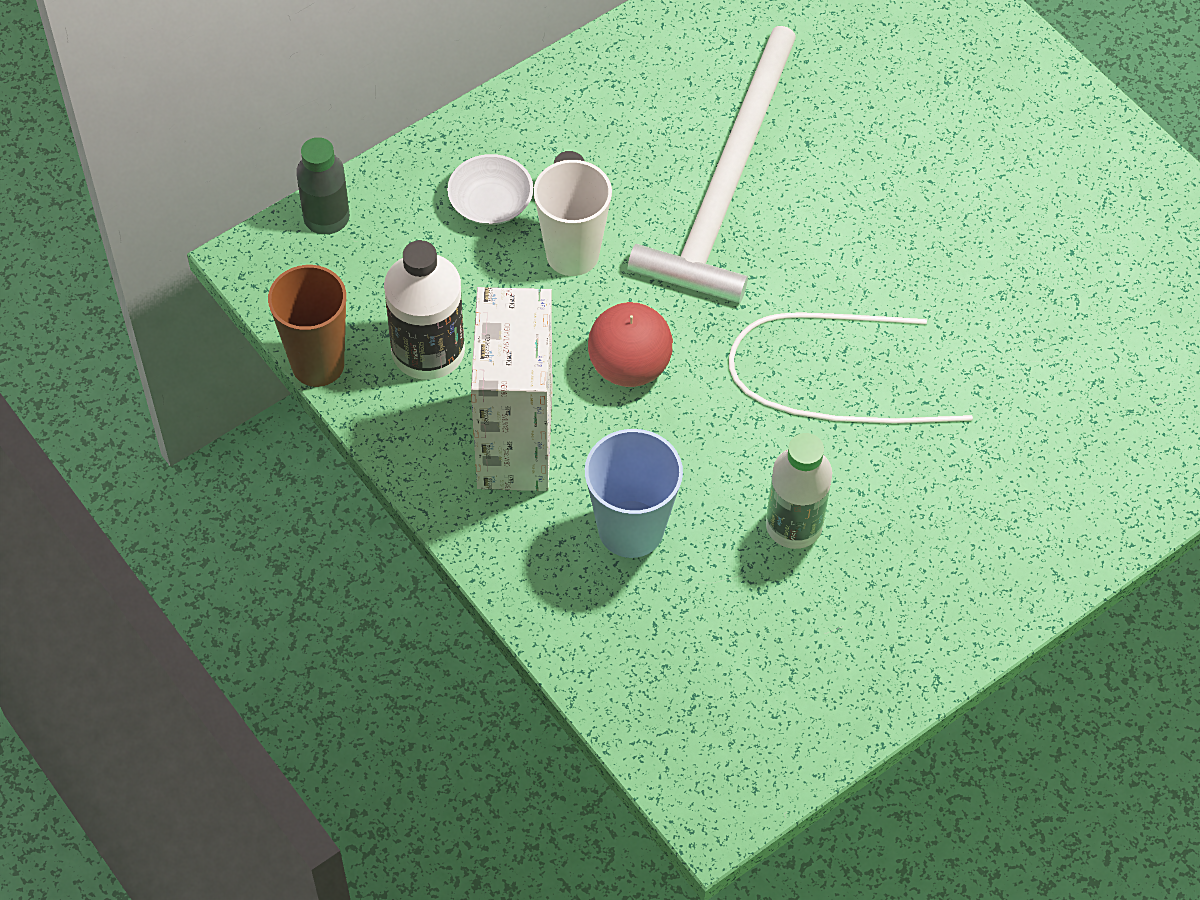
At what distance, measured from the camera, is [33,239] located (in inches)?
123.67

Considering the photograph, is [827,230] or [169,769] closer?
[169,769]

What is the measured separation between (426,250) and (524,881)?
0.83m

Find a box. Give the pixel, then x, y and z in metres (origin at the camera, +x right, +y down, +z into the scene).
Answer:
(512, 388), at (-0.073, -0.051, 2.094)

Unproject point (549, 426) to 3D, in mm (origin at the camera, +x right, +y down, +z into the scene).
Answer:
(-45, -21, 2216)

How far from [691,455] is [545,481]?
0.452 feet

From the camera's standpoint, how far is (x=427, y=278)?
7.195ft

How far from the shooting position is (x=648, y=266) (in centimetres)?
233.8

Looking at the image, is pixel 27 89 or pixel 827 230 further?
pixel 27 89

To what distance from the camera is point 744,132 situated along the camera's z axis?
2414 mm

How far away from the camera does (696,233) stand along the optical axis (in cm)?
235.3

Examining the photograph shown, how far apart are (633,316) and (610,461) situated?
5.96 inches

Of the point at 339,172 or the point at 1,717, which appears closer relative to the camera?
the point at 339,172

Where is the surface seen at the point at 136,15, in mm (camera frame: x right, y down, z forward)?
(-435, -408, 2353)

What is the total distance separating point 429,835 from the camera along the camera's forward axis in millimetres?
2741

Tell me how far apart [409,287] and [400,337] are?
2.65 inches

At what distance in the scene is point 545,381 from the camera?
2097 mm

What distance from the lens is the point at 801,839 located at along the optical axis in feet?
9.00
